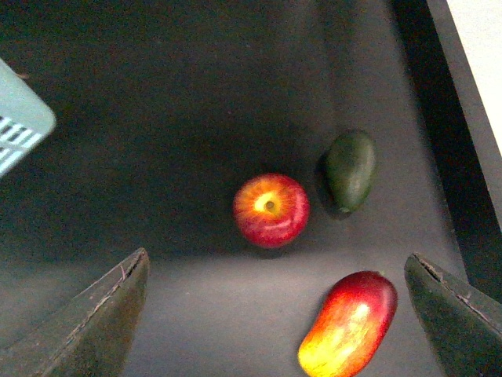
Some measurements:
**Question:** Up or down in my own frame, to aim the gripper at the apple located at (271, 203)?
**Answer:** Down.

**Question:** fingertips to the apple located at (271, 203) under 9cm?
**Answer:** No.

